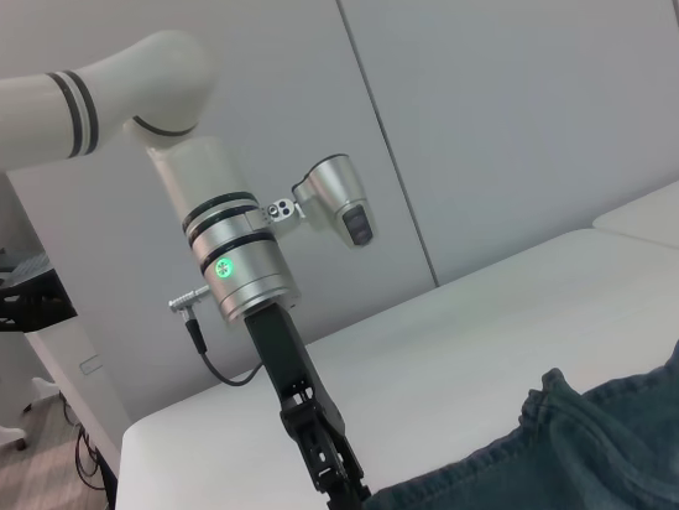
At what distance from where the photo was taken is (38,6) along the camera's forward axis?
763mm

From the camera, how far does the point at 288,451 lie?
655mm

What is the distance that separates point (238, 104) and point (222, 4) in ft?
0.345

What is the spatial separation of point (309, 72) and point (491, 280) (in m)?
0.315

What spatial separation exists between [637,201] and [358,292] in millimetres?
369

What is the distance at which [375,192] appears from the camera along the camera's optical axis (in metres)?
0.885

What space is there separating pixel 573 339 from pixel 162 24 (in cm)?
52.0

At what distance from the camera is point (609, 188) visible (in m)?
0.945

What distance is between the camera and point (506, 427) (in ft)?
1.831

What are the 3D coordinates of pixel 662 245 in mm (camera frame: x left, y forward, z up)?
(-333, 775, 10)

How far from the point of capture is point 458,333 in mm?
757

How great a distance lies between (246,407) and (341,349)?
4.87 inches

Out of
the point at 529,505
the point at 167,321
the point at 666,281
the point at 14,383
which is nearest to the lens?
the point at 529,505

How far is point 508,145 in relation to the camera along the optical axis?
2.969 ft

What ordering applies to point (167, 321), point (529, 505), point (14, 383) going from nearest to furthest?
point (529, 505) < point (167, 321) < point (14, 383)

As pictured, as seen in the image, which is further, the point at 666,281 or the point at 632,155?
the point at 632,155

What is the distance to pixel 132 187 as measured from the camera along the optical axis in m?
0.823

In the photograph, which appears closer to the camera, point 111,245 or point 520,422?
point 520,422

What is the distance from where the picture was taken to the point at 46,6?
2.507ft

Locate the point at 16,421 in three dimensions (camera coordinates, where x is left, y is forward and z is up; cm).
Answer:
(148.4, 350.6, -76.5)

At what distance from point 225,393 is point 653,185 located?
59.3 centimetres

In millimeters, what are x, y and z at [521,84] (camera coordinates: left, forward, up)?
(-216, 889, 202)

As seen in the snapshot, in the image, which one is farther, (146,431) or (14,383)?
(14,383)
